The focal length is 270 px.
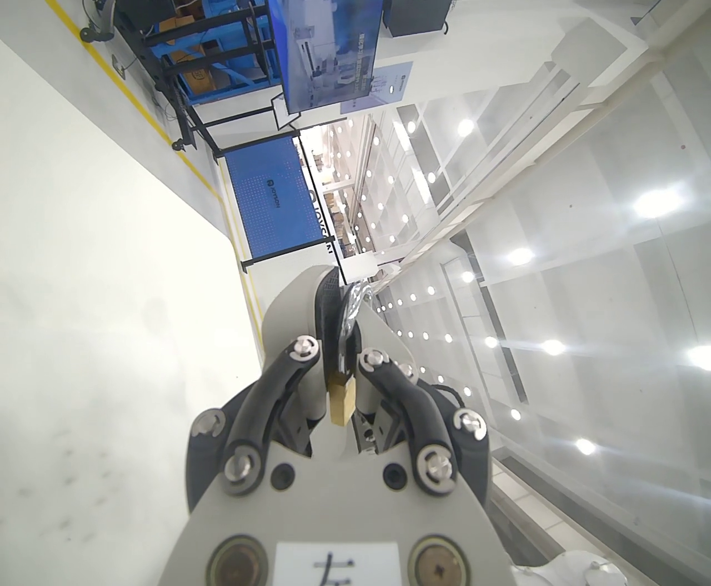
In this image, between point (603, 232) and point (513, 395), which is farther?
point (513, 395)

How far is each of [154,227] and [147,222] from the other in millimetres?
14

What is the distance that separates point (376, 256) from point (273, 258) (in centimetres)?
537.4

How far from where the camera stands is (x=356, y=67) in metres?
2.160

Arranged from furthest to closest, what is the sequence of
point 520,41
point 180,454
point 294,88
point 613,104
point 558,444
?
point 558,444 → point 613,104 → point 520,41 → point 294,88 → point 180,454

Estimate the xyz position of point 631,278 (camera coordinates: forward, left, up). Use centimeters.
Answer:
(474.6, -553.1, 29.6)

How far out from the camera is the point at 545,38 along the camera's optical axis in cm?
296.8

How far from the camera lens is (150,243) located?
12.44 inches

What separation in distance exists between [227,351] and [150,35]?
2441 mm

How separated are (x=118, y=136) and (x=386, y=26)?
115.19 inches

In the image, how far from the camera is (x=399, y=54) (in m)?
2.764

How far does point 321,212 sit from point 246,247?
1.043 m

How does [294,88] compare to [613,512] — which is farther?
[613,512]

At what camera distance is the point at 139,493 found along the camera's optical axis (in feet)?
0.664

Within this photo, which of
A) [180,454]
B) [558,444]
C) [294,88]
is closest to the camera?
[180,454]

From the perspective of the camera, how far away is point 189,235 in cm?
42.9

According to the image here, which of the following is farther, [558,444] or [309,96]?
[558,444]

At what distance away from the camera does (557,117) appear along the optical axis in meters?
4.665

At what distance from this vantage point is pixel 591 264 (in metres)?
5.338

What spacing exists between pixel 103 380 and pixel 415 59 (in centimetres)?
394.7

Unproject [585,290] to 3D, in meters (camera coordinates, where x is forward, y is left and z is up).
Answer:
(5.497, -5.203, 0.068)

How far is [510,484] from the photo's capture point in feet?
21.029

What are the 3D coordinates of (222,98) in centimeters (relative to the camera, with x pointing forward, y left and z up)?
(258.9, 124.6, 198.3)
